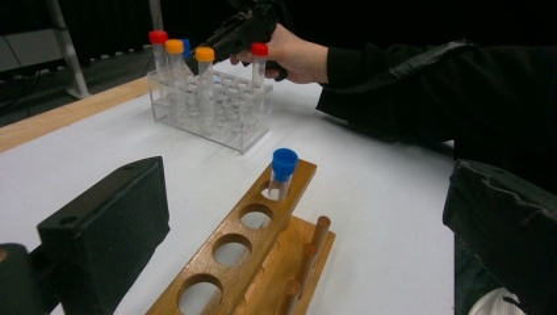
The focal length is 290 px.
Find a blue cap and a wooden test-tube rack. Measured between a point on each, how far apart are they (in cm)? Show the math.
Blue cap: at (285, 156), depth ≈ 18.3 cm
Wooden test-tube rack: at (267, 285), depth ≈ 22.2 cm
Gap across the image ≈ 10.2 cm
Depth gap = 22.2 − 18.3 = 3.9 cm
Straight-line distance = √(gap across the image² + depth gap²) = √(10.2² + 3.9²) = 10.9 cm
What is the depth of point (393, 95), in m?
0.392
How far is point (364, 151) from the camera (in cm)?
41.8
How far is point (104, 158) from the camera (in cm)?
34.8
